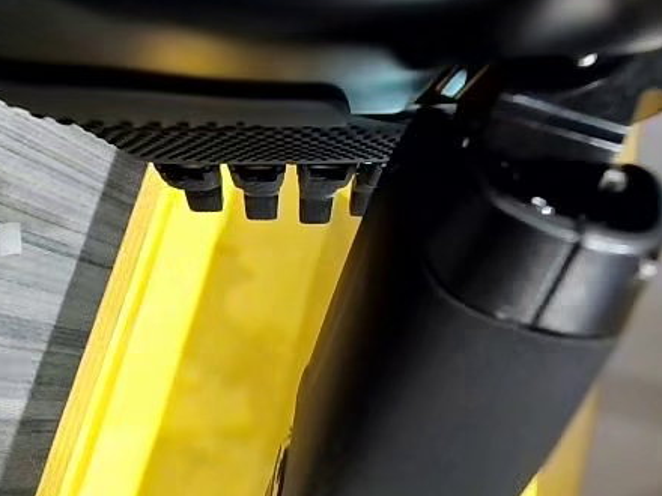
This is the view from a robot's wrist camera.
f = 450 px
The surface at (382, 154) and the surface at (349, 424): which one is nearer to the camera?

the surface at (349, 424)

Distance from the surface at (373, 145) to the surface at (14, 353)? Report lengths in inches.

26.3 inches

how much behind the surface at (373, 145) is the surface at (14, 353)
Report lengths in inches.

19.0 inches

